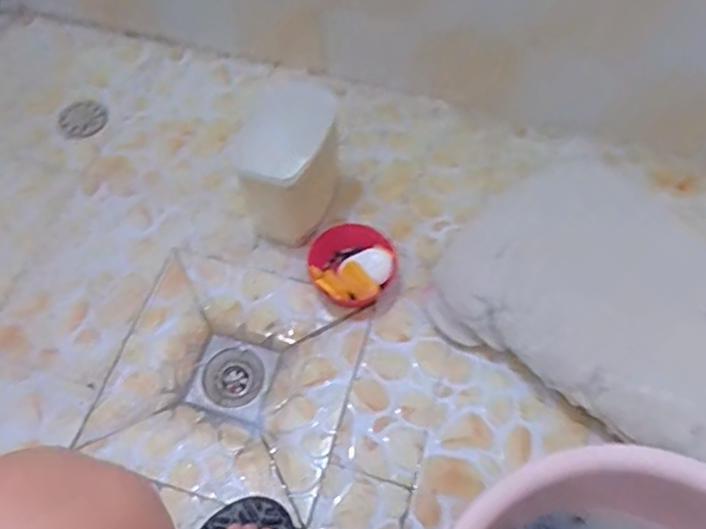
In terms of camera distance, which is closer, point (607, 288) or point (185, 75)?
point (607, 288)

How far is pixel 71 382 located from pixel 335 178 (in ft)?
1.439

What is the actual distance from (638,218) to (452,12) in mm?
421

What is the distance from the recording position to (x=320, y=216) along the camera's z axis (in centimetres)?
88.0

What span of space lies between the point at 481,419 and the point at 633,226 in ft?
0.970

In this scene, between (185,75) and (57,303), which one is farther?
(185,75)

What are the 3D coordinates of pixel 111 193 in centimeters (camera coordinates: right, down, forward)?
(-35.8, -10.5, 89.5)

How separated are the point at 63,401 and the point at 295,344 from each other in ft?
0.952

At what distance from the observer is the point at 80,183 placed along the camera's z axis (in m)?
0.897

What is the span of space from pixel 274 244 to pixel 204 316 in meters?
0.139

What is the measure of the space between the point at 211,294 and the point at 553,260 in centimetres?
44.5

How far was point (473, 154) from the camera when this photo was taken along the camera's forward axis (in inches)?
36.03

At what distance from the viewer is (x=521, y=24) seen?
91.4 cm

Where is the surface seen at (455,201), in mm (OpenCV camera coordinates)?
(151, -93, 894)

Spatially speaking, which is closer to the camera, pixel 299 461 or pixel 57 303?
pixel 299 461

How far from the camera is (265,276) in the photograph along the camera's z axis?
2.728 feet

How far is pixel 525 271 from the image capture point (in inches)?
28.54

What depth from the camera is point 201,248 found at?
852 mm

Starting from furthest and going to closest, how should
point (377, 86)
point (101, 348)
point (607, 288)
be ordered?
point (377, 86)
point (101, 348)
point (607, 288)

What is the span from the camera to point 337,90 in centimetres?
98.4

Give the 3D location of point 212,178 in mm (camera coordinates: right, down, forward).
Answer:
(-208, -127, 892)

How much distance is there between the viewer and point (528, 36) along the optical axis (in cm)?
92.0

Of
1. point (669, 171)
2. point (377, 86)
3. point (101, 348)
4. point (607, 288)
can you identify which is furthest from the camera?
point (377, 86)
